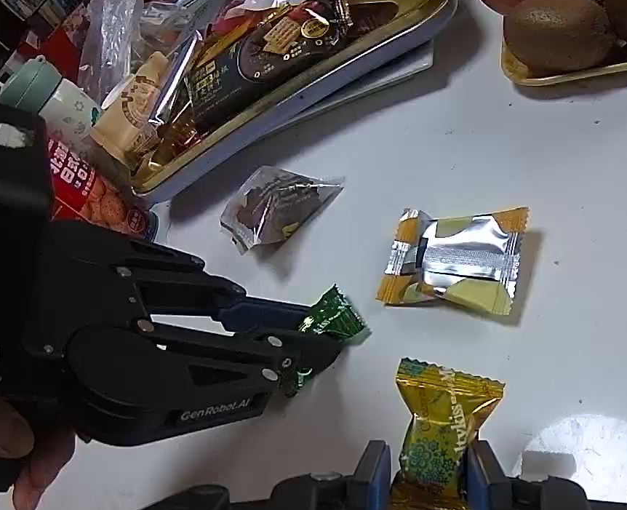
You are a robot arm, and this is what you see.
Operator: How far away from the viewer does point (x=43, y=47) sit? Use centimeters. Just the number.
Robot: 263
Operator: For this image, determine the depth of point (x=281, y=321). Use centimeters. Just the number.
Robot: 28
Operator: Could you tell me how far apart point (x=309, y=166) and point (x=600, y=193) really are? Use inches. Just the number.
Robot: 8
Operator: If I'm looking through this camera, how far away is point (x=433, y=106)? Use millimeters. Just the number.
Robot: 349
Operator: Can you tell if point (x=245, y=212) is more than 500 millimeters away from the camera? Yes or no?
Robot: no
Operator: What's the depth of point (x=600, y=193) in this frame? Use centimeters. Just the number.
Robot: 24
